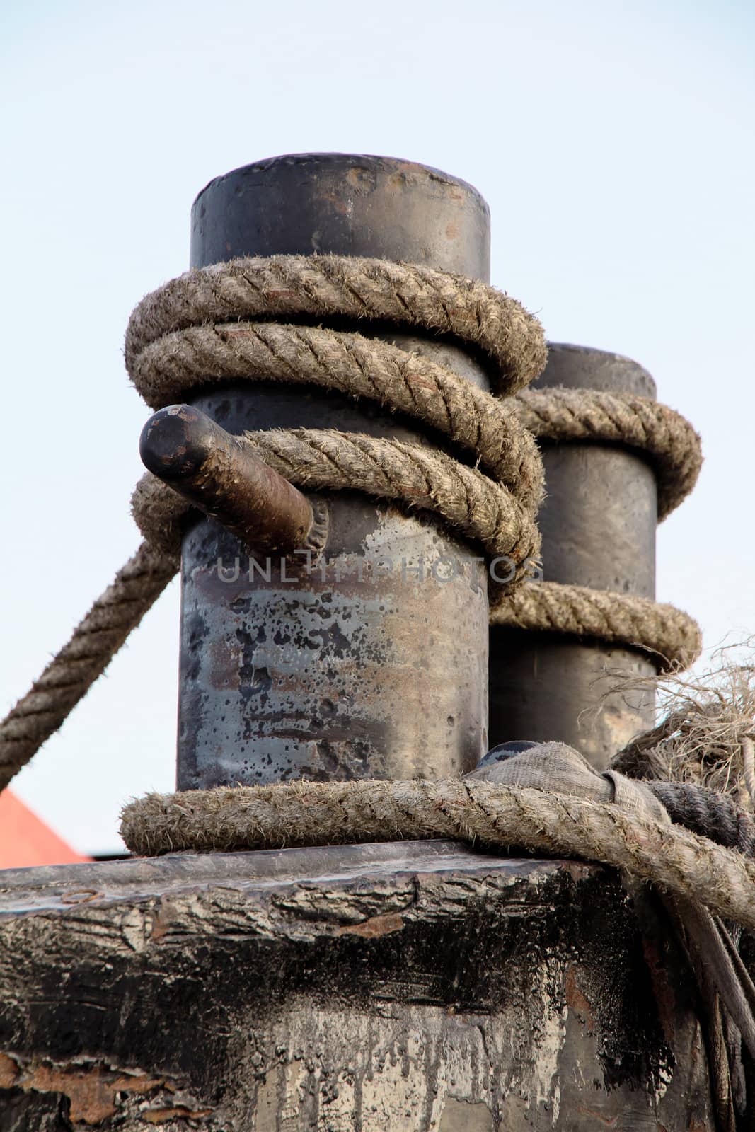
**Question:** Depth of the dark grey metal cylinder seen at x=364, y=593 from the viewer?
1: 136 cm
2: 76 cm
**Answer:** 1

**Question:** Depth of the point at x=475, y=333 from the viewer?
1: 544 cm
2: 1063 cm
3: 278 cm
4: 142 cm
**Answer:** 4

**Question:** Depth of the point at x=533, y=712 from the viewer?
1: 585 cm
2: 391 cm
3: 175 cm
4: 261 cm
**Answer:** 3

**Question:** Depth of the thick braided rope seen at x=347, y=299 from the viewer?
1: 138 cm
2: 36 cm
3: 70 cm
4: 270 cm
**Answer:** 1

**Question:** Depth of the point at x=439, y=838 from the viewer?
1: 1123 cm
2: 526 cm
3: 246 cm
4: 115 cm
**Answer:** 4

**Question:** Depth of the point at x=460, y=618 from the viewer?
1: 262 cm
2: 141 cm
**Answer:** 2

